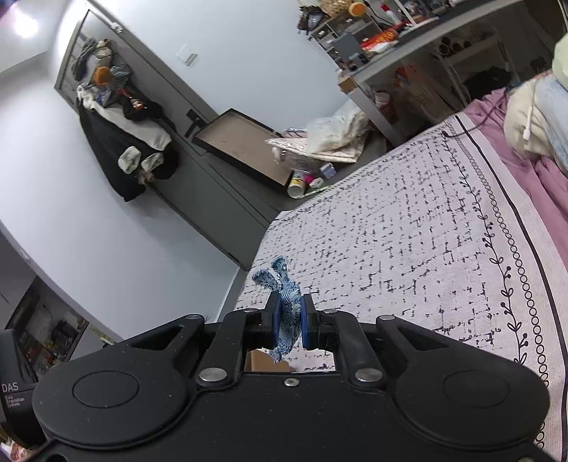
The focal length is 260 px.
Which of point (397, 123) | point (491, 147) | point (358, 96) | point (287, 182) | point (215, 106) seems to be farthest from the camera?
point (215, 106)

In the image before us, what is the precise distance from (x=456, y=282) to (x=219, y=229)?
5.272 ft

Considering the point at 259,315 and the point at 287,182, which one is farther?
the point at 287,182

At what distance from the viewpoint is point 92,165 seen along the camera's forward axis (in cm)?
126.0

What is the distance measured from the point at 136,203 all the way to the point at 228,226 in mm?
635

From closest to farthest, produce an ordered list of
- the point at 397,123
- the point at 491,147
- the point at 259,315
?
the point at 259,315
the point at 491,147
the point at 397,123

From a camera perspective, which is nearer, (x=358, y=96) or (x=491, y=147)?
(x=491, y=147)

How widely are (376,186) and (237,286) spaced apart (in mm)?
1456

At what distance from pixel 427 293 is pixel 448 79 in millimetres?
840

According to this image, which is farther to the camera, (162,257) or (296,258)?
(162,257)

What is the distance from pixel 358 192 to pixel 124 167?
1.154m

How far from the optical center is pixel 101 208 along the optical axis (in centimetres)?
126.4

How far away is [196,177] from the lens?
147.3cm

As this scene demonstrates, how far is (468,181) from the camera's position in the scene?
37.6 centimetres

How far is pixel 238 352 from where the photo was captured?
0.068m

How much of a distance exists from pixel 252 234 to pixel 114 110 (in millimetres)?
1152

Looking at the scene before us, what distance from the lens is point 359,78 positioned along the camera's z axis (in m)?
0.568

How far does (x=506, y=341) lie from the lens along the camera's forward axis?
0.196 metres

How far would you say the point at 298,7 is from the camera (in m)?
0.761

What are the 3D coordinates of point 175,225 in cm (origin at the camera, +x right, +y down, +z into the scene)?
(-77.5, -6.1, 165.5)

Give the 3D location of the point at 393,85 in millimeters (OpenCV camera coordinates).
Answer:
(377, -555, 823)

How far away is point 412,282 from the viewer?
1.131ft

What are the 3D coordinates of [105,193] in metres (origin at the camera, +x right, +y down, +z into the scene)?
(-1.128, -0.254, 1.311)
